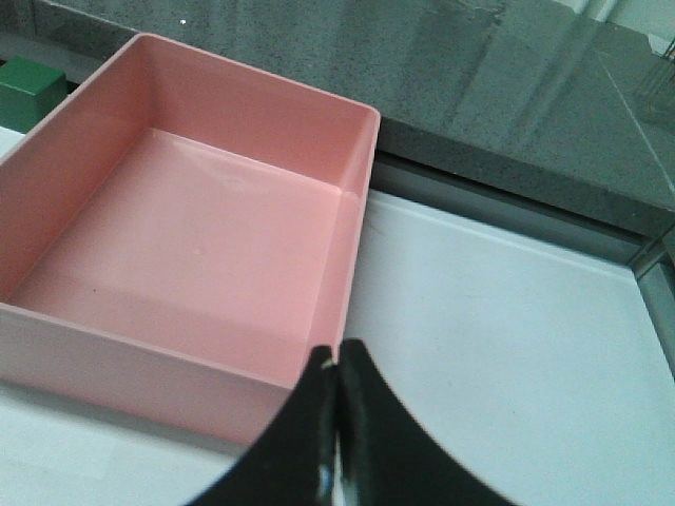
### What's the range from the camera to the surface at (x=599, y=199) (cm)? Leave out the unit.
55.7

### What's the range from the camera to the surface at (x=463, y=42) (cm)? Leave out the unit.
72.8

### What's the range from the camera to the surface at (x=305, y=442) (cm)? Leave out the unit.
7.5

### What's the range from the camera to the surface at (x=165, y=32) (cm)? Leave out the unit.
51.5

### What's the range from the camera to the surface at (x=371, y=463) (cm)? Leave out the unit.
7.0

